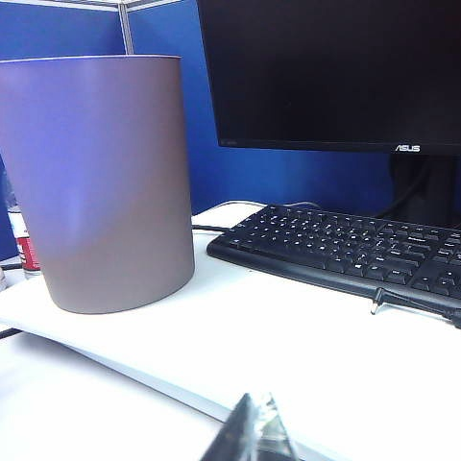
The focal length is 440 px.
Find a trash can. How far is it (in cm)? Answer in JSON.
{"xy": [109, 181], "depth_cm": 42.0}
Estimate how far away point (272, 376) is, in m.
0.359
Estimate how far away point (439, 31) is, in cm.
45.4
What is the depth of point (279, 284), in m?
0.508
